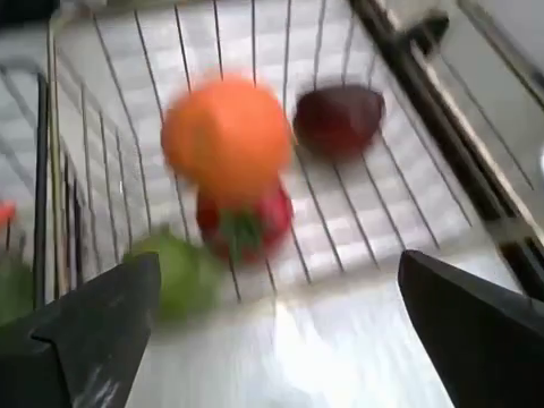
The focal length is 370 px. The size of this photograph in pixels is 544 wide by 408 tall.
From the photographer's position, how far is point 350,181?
35.1 centimetres

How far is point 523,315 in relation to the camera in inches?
2.75

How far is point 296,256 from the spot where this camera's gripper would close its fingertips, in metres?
0.20

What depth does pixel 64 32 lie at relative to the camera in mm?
420

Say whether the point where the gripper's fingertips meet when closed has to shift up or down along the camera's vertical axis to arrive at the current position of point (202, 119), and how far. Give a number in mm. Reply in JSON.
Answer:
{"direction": "up", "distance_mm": 63}

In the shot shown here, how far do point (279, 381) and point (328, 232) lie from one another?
0.13 m

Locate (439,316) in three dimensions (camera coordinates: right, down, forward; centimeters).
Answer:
(3.9, 2.7, 9.0)

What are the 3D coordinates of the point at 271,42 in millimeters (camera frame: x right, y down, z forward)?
(-1, -191, 438)

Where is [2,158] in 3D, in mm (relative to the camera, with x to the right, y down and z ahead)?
(-258, -44, 333)

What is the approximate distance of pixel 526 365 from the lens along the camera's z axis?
67mm

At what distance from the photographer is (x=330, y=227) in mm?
327

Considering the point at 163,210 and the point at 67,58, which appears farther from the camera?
the point at 67,58

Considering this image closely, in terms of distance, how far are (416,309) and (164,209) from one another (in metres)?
0.26

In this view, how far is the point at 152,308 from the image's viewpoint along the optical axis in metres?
0.10

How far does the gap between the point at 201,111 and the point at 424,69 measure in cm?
31.2

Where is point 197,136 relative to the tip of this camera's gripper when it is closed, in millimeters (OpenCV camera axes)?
(-42, -55, 83)

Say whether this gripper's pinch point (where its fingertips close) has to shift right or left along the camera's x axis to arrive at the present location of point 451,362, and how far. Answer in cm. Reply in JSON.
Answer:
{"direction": "right", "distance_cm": 3.9}

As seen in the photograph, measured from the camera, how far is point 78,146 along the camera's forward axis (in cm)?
34.6

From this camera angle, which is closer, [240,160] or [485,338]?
[485,338]

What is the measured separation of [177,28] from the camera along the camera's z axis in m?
0.43

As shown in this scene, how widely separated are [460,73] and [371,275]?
259 mm

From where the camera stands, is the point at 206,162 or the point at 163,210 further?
the point at 163,210

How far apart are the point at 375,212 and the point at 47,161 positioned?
0.862ft

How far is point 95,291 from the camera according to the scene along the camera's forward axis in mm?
76

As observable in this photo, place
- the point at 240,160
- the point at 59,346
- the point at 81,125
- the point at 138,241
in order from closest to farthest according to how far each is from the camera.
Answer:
1. the point at 59,346
2. the point at 240,160
3. the point at 138,241
4. the point at 81,125

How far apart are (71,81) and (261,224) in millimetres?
292

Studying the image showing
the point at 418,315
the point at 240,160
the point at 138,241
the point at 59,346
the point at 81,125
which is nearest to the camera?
the point at 59,346
